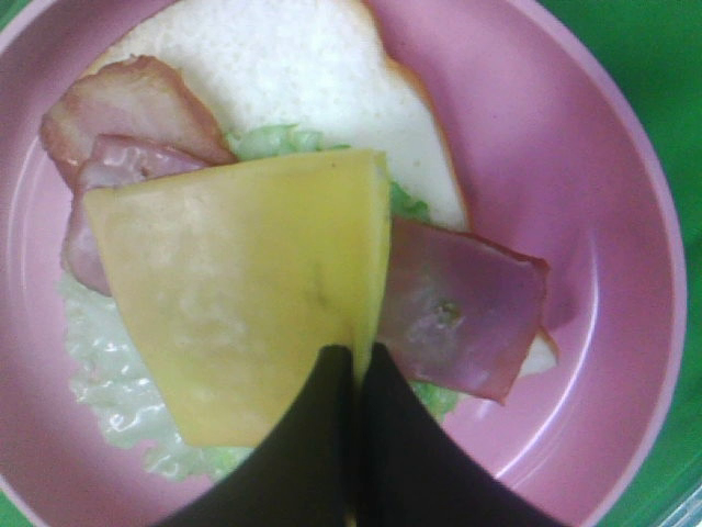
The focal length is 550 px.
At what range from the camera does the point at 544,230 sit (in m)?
0.156

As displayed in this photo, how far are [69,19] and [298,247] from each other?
84 millimetres

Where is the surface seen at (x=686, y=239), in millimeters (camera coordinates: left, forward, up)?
(-97, 160, 1)

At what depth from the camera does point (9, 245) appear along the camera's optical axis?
16.6 centimetres

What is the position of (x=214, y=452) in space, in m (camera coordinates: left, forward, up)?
(0.041, 0.167, -0.063)

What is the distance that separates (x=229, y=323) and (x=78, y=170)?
5.7cm

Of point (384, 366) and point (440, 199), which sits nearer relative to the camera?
point (384, 366)

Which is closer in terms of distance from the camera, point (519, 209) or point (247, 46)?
point (247, 46)

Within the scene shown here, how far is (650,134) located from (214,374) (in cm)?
13.3

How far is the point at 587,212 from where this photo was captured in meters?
0.145

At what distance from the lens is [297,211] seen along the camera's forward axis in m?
0.120

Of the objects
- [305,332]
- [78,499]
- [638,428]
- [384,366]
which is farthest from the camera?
[78,499]

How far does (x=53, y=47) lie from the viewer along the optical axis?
14.3 cm

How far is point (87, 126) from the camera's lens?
0.140 m

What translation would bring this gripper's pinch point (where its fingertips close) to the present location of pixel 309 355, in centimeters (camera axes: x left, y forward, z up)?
(1.0, 0.7, 0.6)

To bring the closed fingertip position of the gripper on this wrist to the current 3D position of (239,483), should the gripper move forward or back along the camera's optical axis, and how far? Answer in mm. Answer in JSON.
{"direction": "back", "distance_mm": 51}

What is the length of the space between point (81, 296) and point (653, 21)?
0.172 m

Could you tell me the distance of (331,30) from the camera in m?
0.132

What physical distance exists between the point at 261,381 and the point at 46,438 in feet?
0.298

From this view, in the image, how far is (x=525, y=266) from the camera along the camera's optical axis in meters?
0.139

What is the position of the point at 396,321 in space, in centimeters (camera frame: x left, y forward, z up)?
(-1.2, 14.3, -2.0)

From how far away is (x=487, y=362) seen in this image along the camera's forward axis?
14.7 centimetres

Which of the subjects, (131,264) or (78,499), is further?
(78,499)

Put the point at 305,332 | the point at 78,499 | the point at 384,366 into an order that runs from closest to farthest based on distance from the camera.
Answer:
1. the point at 384,366
2. the point at 305,332
3. the point at 78,499

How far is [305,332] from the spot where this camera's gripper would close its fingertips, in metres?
0.016

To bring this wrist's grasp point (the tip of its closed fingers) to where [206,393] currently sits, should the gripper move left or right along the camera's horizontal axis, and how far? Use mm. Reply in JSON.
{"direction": "left", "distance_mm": 36}

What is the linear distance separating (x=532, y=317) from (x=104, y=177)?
11.5cm
